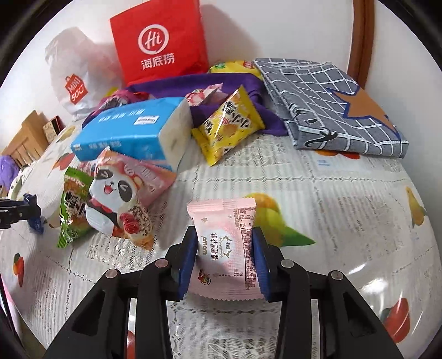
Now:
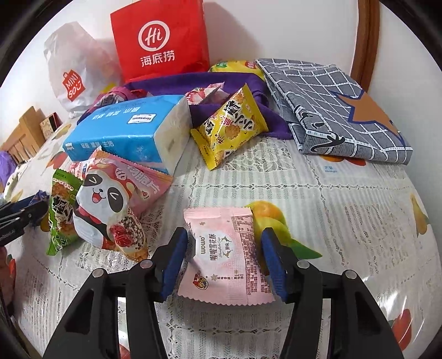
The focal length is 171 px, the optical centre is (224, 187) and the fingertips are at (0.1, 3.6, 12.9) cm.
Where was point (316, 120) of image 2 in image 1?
[309, 117]
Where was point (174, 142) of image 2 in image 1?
[176, 141]
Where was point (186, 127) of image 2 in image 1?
[187, 127]
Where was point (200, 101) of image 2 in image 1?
[200, 102]
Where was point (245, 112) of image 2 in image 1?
[242, 111]
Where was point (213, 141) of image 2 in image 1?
[212, 139]
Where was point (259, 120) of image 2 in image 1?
[255, 119]
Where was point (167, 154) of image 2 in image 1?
[170, 152]
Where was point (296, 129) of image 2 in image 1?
[291, 126]
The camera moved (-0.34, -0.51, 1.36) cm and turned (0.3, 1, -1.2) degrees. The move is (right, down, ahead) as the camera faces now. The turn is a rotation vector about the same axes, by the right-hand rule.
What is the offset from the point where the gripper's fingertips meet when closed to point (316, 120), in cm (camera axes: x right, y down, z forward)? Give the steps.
In image 1: (309, 117)
Lens distortion: too large to triangulate
Depth ~ 16.4 cm
Right of the camera ~ 10.5 cm
Down from the camera ~ -7.7 cm
From the fingertips = (right, down, depth) - fingertips = (10.5, -7.7, 16.4) - (0.1, 3.6, 12.9) = (10.4, -11.3, 3.5) cm
Would closing now pinch that exact spot? no
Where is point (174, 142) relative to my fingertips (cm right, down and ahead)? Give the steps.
In image 1: (176, 141)
Lens distortion: small
Without the rotation = (176, 141) rotated by (-0.3, -1, 1.2) degrees = (174, 141)
Parallax in y = 141 - 142 = -1 px, too small to triangulate
Depth ~ 15.9 cm
Right of the camera ~ -4.9 cm
Down from the camera ~ -4.5 cm
From the fingertips = (right, down, depth) - fingertips = (-4.9, -4.5, 15.9) - (0.1, 3.6, 12.9) = (-5.0, -8.1, 3.0) cm
Would closing now pinch that exact spot? no
